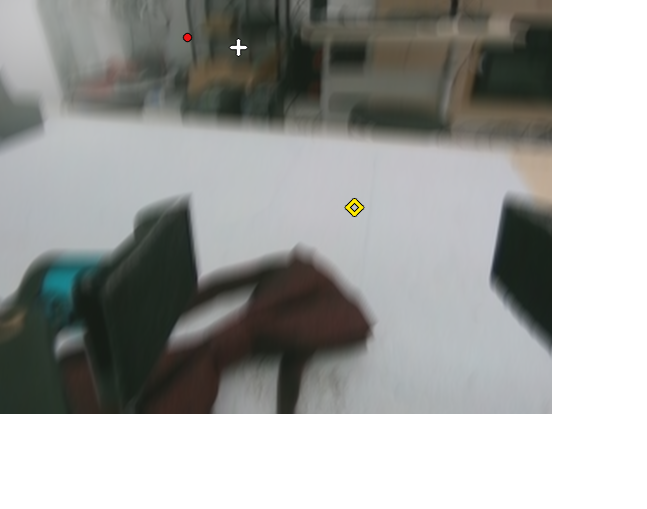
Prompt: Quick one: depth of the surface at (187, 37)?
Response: 332.9 cm.

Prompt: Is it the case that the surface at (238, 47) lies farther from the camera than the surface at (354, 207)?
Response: Yes.

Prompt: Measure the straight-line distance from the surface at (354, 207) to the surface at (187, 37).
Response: 349.9 cm.

